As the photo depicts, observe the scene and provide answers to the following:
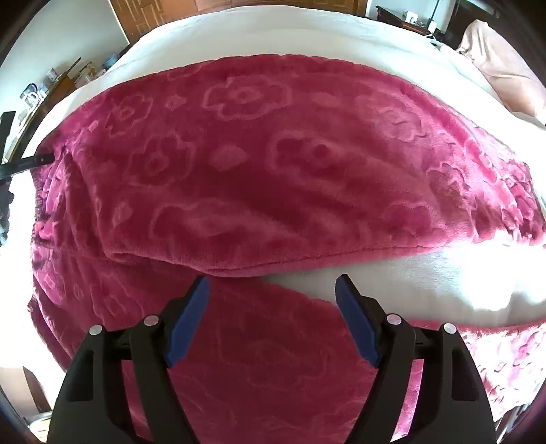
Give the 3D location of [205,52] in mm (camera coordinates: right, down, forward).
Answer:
(-104, -278, 243)

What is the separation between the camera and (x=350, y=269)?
0.159 metres

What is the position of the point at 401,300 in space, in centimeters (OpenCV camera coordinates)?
(11.1, 6.3, 14.8)

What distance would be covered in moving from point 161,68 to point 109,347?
37.9cm

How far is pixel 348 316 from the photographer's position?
0.092m

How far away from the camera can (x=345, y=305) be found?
0.097 meters

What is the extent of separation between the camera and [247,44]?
24.0 centimetres

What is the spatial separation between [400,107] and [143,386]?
0.957 feet

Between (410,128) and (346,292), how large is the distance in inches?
7.70

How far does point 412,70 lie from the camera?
0.219 meters

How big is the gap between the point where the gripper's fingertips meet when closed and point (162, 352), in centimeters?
8.3

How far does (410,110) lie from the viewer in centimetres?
18.0

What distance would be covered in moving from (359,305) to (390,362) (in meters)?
0.035

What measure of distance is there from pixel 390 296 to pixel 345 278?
84 millimetres

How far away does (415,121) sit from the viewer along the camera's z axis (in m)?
0.178

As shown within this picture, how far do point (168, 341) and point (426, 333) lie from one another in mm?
104

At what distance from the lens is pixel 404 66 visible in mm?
222

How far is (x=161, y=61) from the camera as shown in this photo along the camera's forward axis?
24.9cm

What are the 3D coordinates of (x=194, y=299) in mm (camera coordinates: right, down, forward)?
(-36, 34, 90)
